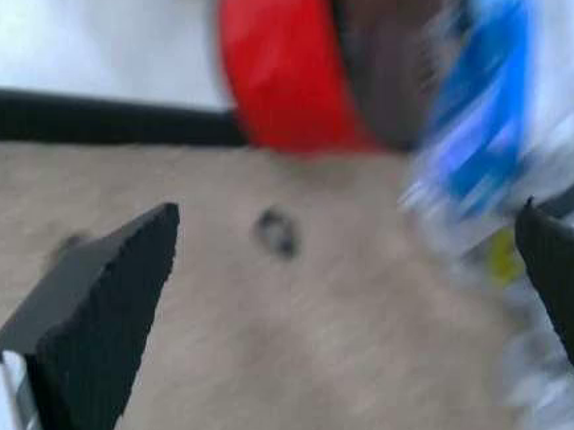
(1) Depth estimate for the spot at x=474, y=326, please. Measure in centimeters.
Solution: 67.7 cm
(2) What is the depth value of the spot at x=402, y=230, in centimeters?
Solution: 74.7 cm
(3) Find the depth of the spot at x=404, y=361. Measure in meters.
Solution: 0.568 m
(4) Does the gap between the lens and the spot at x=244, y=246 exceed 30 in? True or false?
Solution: false
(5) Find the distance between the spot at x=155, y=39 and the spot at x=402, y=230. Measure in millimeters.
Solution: 463 mm
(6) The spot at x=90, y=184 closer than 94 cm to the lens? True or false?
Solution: true
